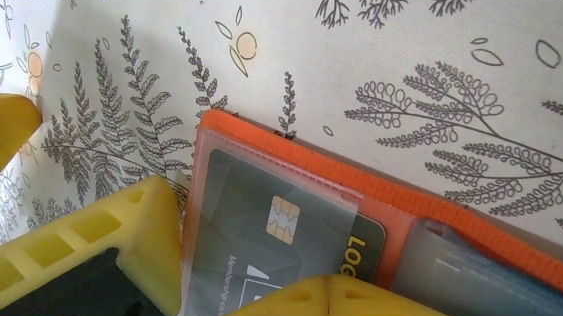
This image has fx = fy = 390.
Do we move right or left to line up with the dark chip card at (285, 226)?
Left
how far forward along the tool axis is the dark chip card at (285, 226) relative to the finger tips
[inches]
About 0.6 inches
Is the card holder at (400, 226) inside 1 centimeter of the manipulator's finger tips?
Nope
